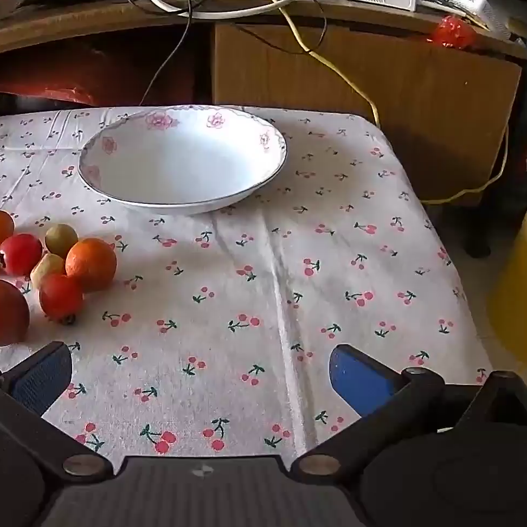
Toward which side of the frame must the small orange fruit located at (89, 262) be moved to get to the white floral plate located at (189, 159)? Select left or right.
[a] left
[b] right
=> [b] right
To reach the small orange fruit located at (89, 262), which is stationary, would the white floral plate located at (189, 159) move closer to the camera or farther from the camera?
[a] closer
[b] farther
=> [a] closer
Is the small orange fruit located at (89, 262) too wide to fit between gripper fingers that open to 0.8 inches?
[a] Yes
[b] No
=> [a] Yes
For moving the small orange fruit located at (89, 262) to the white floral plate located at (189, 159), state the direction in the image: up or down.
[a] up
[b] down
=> [a] up
